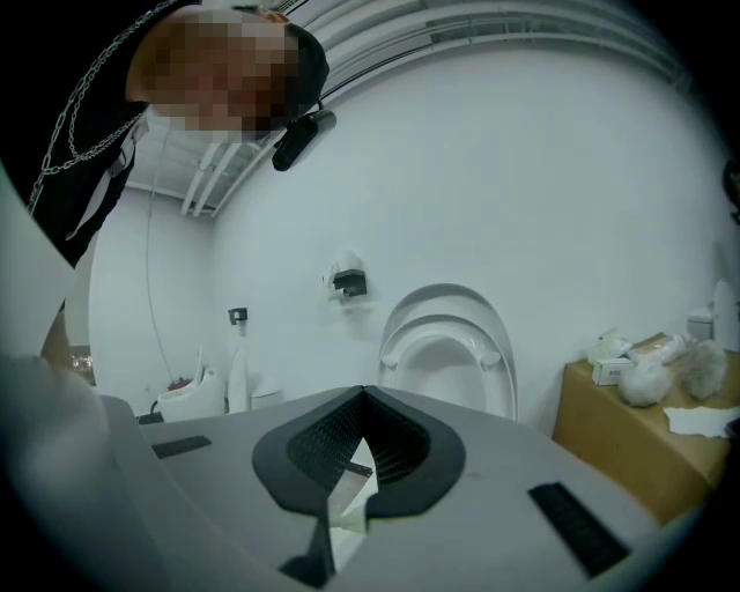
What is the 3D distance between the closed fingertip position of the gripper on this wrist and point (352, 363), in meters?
0.709

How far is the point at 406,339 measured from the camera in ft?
1.431

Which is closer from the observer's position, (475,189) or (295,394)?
(475,189)

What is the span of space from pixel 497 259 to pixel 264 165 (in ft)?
6.387

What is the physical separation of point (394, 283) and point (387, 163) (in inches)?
22.83

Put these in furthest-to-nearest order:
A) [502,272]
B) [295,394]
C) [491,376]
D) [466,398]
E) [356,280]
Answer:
[295,394] → [356,280] → [502,272] → [466,398] → [491,376]

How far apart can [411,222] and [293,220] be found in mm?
746

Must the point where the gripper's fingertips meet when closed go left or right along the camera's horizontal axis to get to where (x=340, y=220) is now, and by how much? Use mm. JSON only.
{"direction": "left", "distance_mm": 129}

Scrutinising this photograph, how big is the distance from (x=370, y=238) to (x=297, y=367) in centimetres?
80.4

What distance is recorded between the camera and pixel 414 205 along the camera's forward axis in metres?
0.650

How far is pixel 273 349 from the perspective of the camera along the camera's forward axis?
1.055 m

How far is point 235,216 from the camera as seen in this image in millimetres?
1468

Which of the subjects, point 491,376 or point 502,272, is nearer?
point 491,376

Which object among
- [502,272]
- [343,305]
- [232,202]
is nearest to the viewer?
[502,272]

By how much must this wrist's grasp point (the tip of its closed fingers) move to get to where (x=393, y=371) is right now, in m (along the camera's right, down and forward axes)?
(0.075, 0.139, 0.335)

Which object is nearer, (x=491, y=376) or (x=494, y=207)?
(x=491, y=376)

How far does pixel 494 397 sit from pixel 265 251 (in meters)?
1.411

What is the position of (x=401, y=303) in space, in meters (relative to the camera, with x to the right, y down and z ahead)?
(0.098, 0.013, 0.505)

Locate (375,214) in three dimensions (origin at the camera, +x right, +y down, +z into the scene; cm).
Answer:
(3.2, -37.4, 73.2)

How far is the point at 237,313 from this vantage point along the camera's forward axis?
1.222 meters

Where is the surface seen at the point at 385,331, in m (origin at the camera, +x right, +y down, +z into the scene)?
(0.051, 0.094, 0.505)

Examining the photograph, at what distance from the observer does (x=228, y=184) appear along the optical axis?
1707 mm

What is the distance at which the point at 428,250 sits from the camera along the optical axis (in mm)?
625

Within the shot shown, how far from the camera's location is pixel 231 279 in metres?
1.394

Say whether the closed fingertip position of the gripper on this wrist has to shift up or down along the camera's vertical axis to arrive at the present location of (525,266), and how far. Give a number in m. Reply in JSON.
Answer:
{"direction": "up", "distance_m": 0.161}

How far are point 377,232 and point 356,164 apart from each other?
43.4 cm

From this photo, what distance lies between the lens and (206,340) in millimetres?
1553
